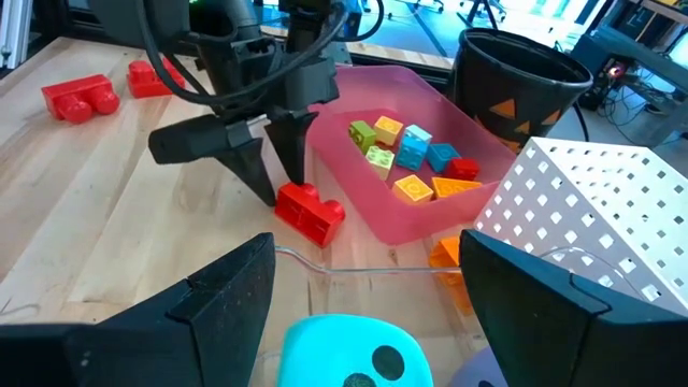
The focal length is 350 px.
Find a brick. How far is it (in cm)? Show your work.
Location: (310, 211)
Opposite edges: (295, 228), (318, 196)
Apparent span = √((318 - 295)² + (228 - 196)²) = 39 px
True span ≈ 3.9 cm
Distance = focal length · true span / apparent span = 350 · 3.9 / 39 = 35.0 cm
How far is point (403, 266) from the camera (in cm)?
33.6
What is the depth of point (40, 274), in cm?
25.9
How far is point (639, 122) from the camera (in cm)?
276.0
